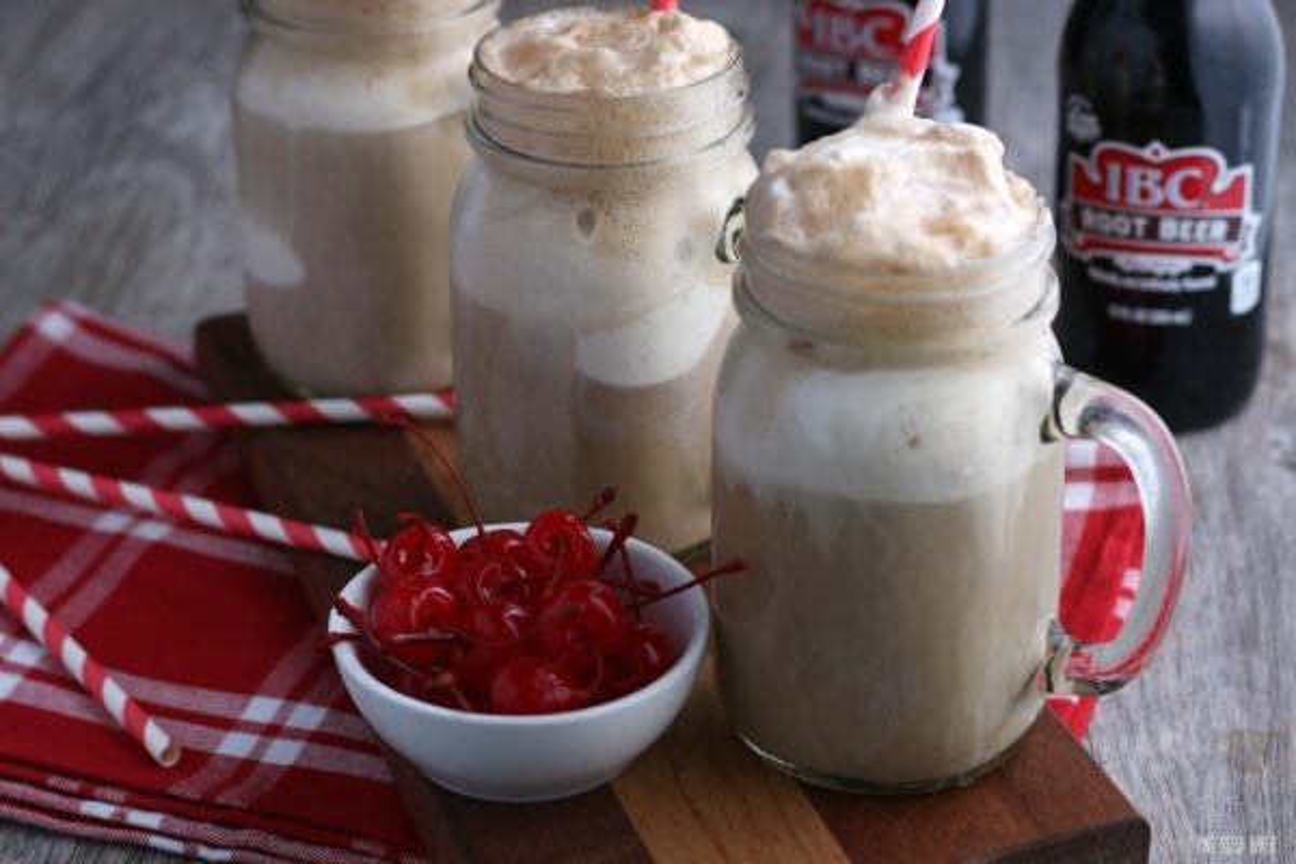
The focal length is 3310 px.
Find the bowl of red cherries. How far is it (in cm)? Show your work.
Location: (519, 651)
Edges: (338, 659), (705, 642)
Apparent span = sqrt((705 - 338)**2 + (659 - 642)**2) = 367 px
True span ~ 8.6 cm
Depth = focal length * true span / apparent span = 3310 * 8.6 / 367 = 77.6 cm
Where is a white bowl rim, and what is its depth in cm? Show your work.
Location: (558, 718)
Edges: (338, 662), (705, 644)
Apparent span = sqrt((705 - 338)**2 + (662 - 644)**2) = 367 px
True span ~ 8.6 cm
Depth = focal length * true span / apparent span = 3310 * 8.6 / 367 = 77.6 cm
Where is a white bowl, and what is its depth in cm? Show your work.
Location: (536, 737)
Edges: (381, 733), (696, 672)
Apparent span = sqrt((696 - 381)**2 + (733 - 672)**2) = 321 px
True span ~ 7.4 cm
Depth = focal length * true span / apparent span = 3310 * 7.4 / 321 = 76.3 cm
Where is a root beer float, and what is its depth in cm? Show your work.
Location: (908, 465)
Edges: (901, 83), (921, 789)
Apparent span = sqrt((921 - 901)**2 + (789 - 83)**2) = 706 px
True span ~ 16.0 cm
Depth = focal length * true span / apparent span = 3310 * 16.0 / 706 = 75.0 cm
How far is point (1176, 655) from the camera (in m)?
0.89
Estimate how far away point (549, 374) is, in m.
0.84
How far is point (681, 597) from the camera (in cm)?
79.9
